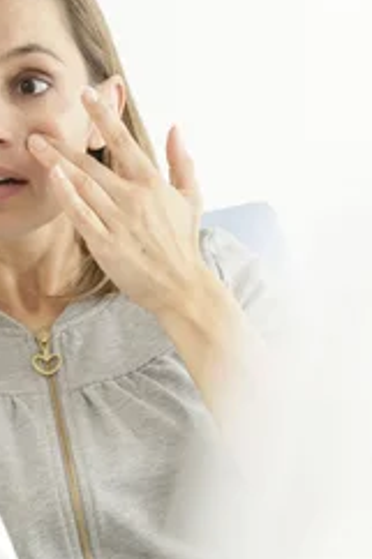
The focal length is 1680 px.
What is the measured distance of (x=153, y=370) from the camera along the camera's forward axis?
1.38 metres

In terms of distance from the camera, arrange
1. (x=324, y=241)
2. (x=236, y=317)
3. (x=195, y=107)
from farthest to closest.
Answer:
(x=195, y=107), (x=236, y=317), (x=324, y=241)

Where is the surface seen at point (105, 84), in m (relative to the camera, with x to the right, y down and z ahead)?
(-0.07, -0.17, 1.50)

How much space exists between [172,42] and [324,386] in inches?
63.4

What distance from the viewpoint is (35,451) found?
131cm

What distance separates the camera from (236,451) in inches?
44.4

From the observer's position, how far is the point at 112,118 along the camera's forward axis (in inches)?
53.6

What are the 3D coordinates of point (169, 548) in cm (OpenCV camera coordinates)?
(-1, 20, 127)

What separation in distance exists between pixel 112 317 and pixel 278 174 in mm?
263

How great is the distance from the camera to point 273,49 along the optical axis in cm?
117

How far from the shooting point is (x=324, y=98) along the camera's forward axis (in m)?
0.89

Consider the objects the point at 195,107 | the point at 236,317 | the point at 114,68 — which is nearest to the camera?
the point at 236,317

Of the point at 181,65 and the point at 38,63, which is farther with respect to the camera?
the point at 181,65

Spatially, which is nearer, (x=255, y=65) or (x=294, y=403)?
(x=294, y=403)

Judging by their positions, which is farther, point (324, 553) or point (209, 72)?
point (209, 72)

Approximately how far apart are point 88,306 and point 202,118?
2.77 feet

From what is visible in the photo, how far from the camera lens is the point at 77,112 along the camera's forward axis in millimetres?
1462

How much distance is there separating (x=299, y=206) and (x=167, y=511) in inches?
16.3

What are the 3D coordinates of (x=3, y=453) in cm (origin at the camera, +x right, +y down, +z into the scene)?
(-14, 14, 131)

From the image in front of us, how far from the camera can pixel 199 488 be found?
133cm

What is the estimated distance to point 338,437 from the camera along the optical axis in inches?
33.1

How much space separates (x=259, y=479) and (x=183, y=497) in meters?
0.39

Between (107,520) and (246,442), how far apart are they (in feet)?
0.80
